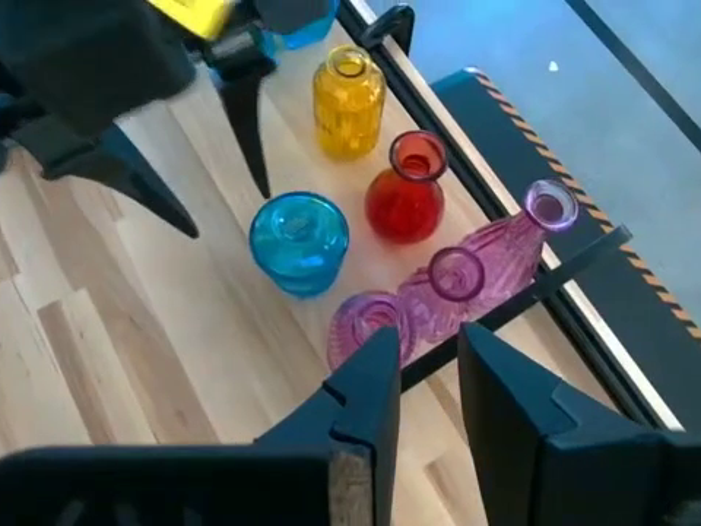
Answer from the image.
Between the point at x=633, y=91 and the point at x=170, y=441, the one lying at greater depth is the point at x=633, y=91.
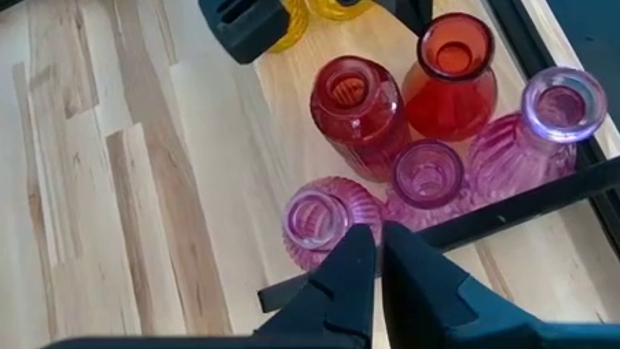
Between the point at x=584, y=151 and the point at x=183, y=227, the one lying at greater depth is the point at x=183, y=227.
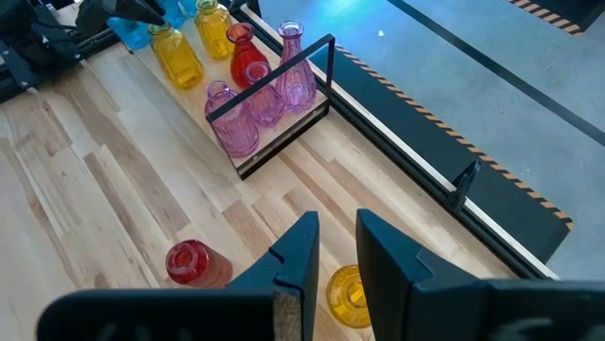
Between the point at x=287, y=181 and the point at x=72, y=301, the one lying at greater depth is the point at x=287, y=181.
